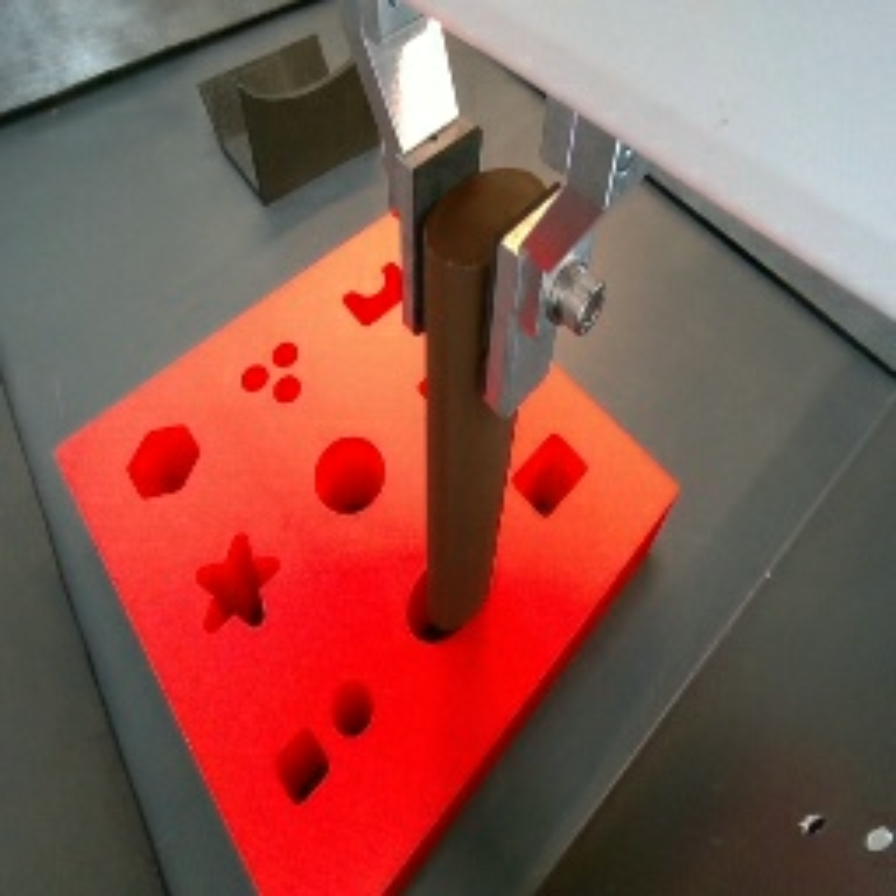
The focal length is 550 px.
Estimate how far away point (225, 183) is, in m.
0.469
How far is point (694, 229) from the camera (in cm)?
45.3
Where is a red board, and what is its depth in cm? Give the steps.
Position in the image: (253, 509)
Opposite edges: (158, 377), (512, 731)
Span in the image = √((512 - 158)² + (731 - 377)²) = 501 px
Actual span ≈ 23.3 cm
Depth = focal length · actual span / span in the image = 550 · 23.3 / 501 = 25.6 cm
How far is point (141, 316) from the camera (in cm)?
39.6
